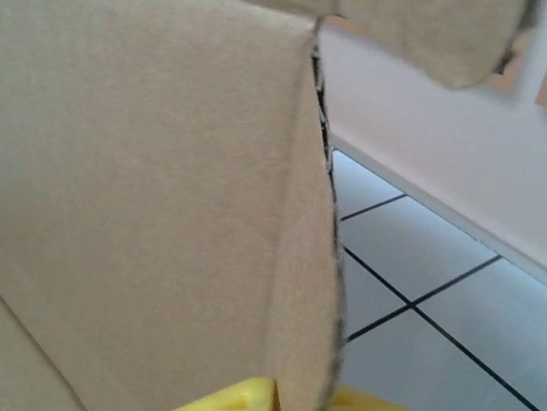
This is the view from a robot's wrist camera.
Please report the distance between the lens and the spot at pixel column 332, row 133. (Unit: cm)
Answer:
Roughly 56cm.
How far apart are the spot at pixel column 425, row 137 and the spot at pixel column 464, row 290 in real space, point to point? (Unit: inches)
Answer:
Estimated: 7in.
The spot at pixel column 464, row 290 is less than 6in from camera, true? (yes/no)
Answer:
No.
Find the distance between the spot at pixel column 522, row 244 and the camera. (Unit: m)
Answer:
Estimated at 0.39m.
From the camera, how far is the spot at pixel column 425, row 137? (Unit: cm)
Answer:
That's 45cm.
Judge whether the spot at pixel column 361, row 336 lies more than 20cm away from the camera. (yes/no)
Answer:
Yes.
